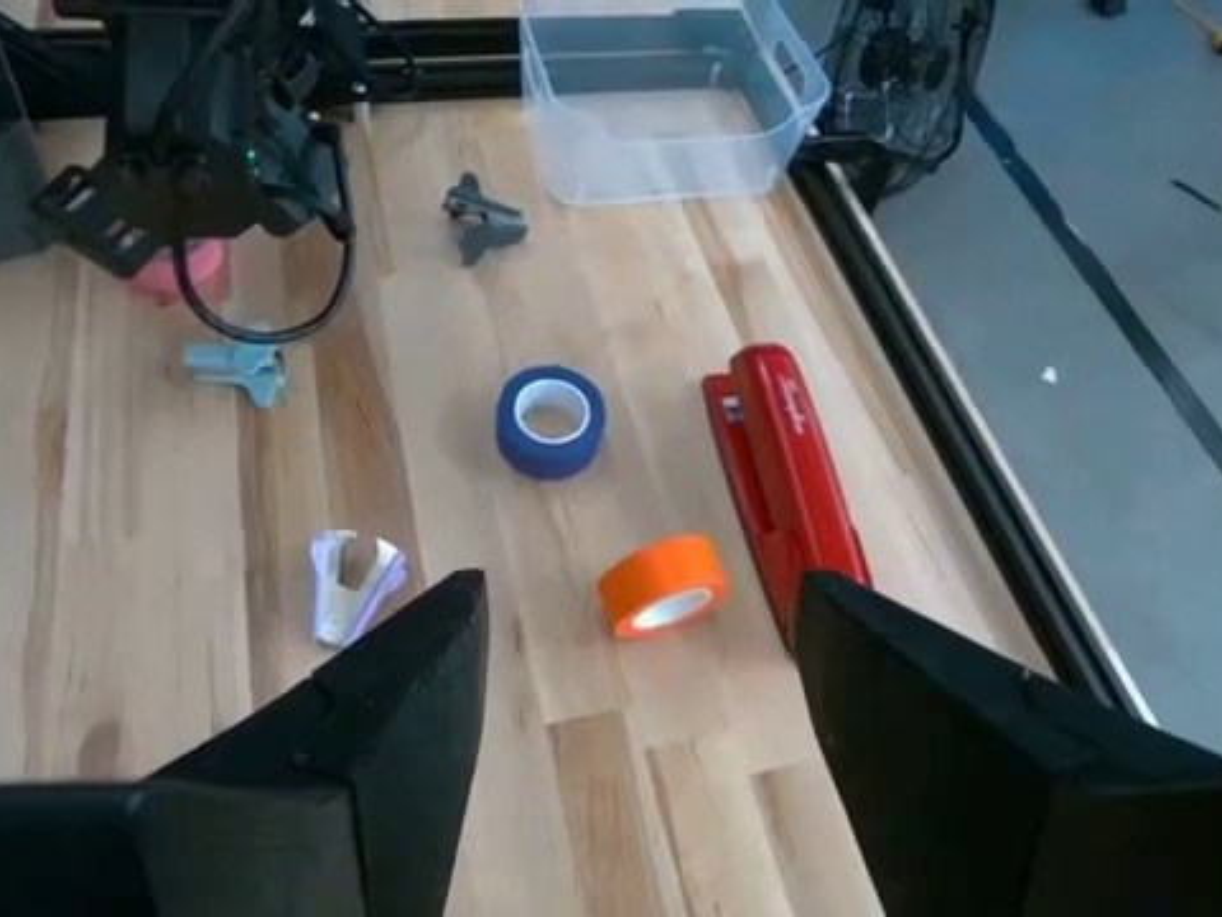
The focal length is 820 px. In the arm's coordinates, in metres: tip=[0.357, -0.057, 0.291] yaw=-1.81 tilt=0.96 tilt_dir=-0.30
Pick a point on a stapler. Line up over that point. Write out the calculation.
Stapler: pixel (759, 408)
Spot straight below the gripper: (535, 895)
Gap right in the image ≈ 0.112 m
Gap up in the image ≈ 0.232 m
Image right, in the arm's axes = (cos(yaw), sin(yaw)) = (cos(-1.81), sin(-1.81)) = (-0.237, -0.972)
Image up, in the arm's axes = (-sin(yaw), cos(yaw)) = (0.972, -0.237)
Move = gap right × image right + gap up × image up = 0.112 × (-0.237, -0.972) + 0.232 × (0.972, -0.237) = (0.199, -0.164) m
Target = tip + move = (0.357, -0.057) + (0.199, -0.164) = (0.556, -0.221) m
Length of the move = √(0.199² + (-0.164)²) = 0.258 m
Lined up already (within 0.02 m)? 0.258 ≥ 0.02, so no
